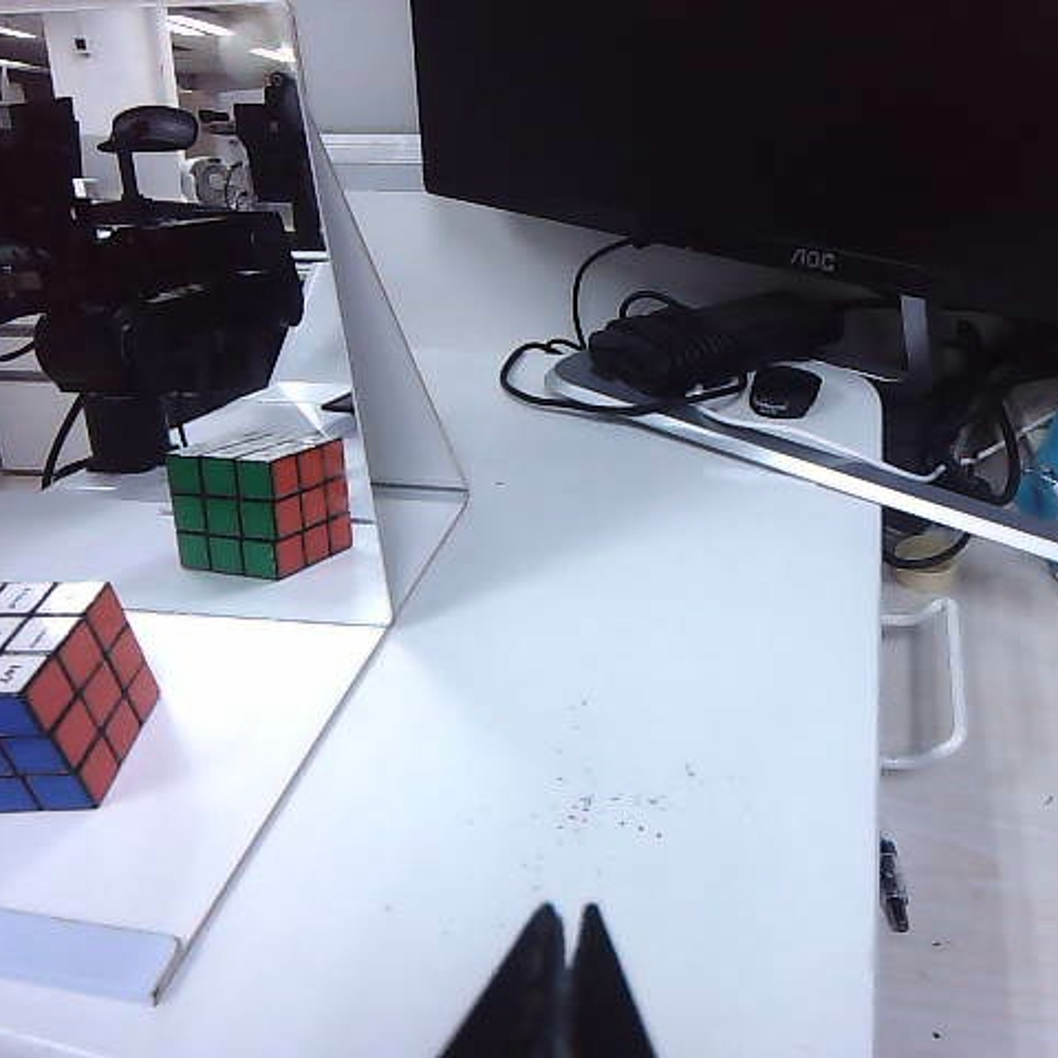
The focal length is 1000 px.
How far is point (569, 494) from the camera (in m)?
0.498
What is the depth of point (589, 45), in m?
0.523
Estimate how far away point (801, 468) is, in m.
0.497
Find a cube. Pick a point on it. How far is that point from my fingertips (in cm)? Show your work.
Where the fingertips would meet: at (569, 916), depth ≈ 9.6 cm
Cube: at (49, 684), depth ≈ 32.6 cm
Forward = object depth - fingertip depth = 32.6 - 9.6 = 23.0 cm
Right of the fingertips ≈ -18.9 cm
Down from the fingertips ≈ 1.4 cm
Straight-line distance = √(forward² + right² + down²) = √(23.0² + (-18.9)² + 1.4²) = 29.8 cm
